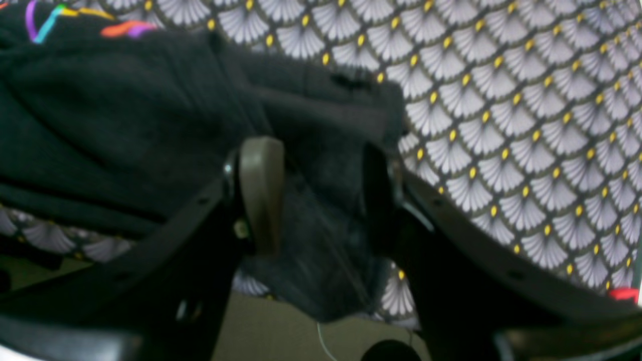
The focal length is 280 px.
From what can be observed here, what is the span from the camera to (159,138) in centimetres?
14.8

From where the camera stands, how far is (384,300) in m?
0.176

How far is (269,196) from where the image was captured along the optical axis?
0.086 metres

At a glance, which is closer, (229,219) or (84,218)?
(229,219)

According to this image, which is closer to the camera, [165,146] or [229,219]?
[229,219]

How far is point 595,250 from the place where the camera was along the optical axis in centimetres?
18.9

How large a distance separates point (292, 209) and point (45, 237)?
14.8 cm

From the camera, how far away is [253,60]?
14.8 centimetres

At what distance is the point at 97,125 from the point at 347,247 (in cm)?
15.0

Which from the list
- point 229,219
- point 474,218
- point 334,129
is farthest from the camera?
point 474,218

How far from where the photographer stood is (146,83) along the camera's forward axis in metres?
0.142

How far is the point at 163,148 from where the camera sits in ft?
0.486

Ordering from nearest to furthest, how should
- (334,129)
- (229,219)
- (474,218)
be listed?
(229,219) → (334,129) → (474,218)

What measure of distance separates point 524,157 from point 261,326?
0.912m

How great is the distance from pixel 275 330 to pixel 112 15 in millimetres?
927

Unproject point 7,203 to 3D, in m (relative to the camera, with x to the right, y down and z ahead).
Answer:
(-0.179, 0.013, 0.154)

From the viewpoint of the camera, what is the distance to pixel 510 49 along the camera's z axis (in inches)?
7.63

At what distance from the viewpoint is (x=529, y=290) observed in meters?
0.050

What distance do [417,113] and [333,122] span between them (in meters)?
0.077

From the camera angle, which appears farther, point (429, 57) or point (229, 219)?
point (429, 57)

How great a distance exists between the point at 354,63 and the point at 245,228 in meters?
0.140

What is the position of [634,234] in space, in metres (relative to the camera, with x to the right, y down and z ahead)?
(0.223, 0.038, 0.191)

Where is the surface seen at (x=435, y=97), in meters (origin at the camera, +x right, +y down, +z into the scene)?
(0.078, -0.058, 0.188)
